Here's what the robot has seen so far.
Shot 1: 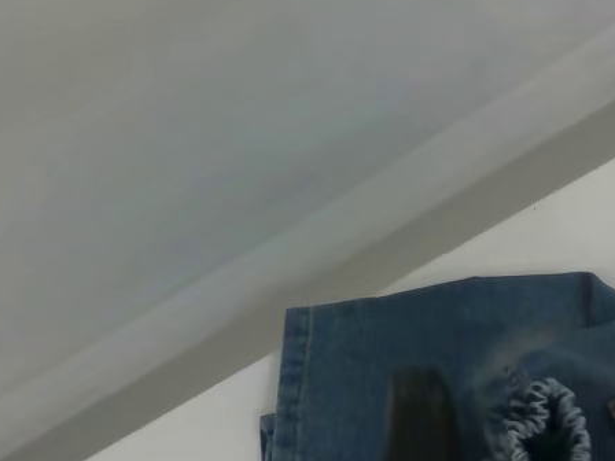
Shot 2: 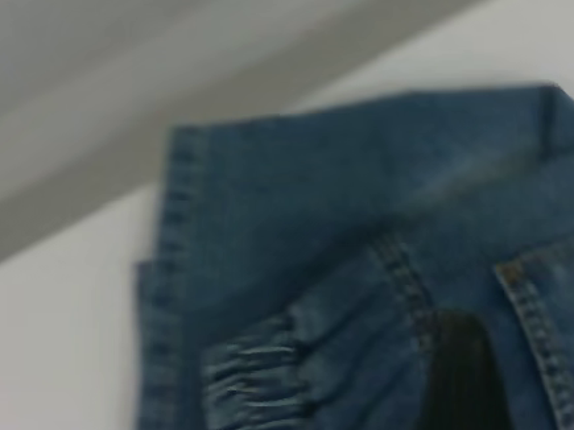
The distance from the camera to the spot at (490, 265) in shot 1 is 56.3 cm.
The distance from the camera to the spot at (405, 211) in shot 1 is 58.9 cm.
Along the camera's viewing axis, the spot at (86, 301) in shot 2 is 41.3 cm out.
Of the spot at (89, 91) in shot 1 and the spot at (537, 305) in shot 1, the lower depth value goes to the spot at (89, 91) in shot 1.
